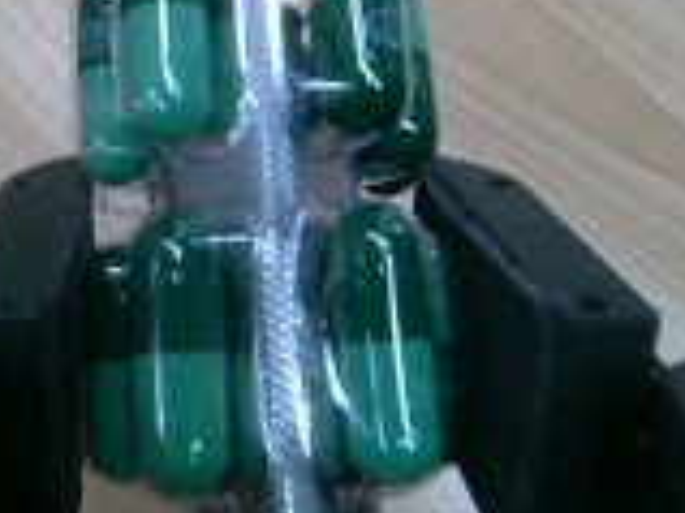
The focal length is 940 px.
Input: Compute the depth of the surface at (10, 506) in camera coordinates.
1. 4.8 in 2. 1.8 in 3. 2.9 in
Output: 3.
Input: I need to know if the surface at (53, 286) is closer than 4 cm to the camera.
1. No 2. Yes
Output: 1.
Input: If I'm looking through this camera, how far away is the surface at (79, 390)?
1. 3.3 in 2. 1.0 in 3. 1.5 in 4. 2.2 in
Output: 1.
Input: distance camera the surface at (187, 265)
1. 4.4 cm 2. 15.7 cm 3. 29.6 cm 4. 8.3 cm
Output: 4.
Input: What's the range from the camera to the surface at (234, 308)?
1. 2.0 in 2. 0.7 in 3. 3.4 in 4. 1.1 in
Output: 3.
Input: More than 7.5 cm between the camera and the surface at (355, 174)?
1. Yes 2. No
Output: 1.
